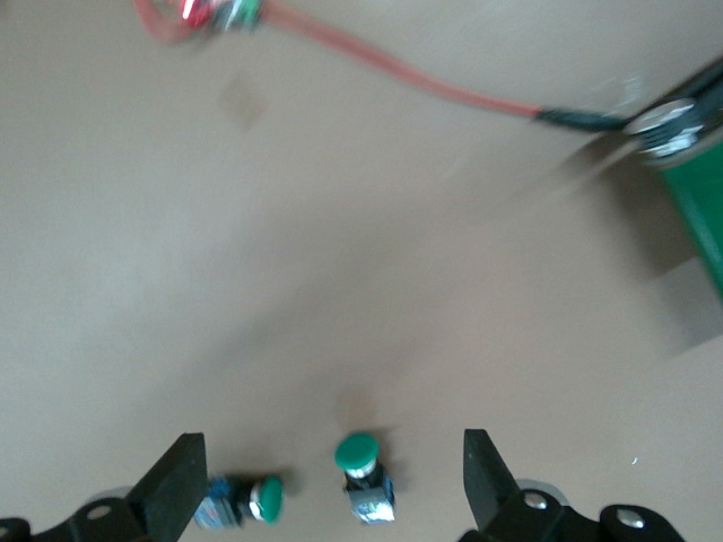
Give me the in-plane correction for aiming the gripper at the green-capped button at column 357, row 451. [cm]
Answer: Right by 0.3 centimeters, then down by 10.7 centimeters
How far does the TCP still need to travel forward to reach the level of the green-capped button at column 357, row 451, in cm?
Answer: Roughly 20.3 centimeters
